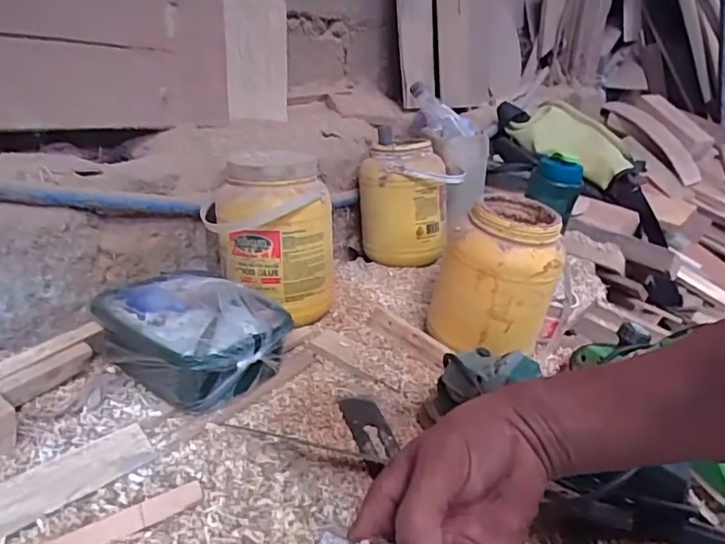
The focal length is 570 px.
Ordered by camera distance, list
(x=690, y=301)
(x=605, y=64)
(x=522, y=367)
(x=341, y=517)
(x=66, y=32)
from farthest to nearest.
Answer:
(x=605, y=64) → (x=690, y=301) → (x=66, y=32) → (x=522, y=367) → (x=341, y=517)

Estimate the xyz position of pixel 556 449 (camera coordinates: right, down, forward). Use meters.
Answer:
(0.122, 0.111, 0.358)

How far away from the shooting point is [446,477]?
31.7 centimetres

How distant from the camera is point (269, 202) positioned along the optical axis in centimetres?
72.9

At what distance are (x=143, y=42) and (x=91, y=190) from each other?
0.250 meters

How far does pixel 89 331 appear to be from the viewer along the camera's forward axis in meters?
0.613

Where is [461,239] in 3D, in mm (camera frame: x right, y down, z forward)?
(130, -42, 749)

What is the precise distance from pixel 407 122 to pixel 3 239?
2.736ft

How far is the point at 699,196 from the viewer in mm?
1814

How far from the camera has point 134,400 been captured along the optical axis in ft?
1.954

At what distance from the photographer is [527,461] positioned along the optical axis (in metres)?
0.353

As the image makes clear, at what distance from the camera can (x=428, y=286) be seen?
1005 mm

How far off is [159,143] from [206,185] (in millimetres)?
90

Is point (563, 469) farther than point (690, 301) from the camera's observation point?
No

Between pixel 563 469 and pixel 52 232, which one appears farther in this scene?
pixel 52 232

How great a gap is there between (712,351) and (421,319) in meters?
0.588

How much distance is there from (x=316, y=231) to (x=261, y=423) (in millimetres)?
270

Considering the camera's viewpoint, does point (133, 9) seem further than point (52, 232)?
Yes

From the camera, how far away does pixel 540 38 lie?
176.2 cm

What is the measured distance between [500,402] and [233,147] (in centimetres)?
63.8

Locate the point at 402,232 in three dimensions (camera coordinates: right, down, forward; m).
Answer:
(0.071, -0.071, 1.016)

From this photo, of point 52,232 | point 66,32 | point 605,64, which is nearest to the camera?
point 52,232

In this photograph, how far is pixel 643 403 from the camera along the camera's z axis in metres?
0.348
